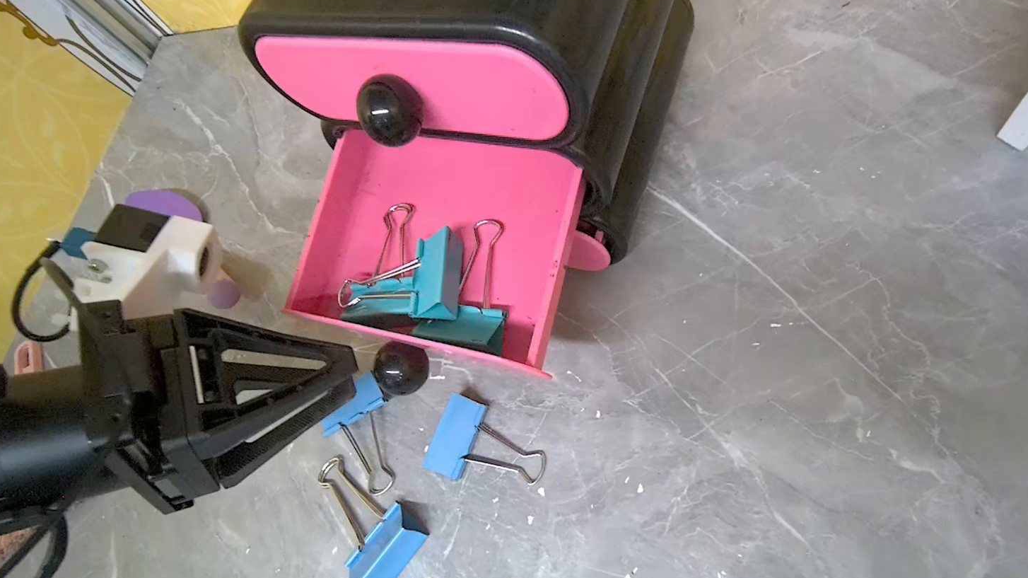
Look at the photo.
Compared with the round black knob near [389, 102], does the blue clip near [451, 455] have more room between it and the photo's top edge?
yes

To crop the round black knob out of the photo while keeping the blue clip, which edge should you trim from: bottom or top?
top

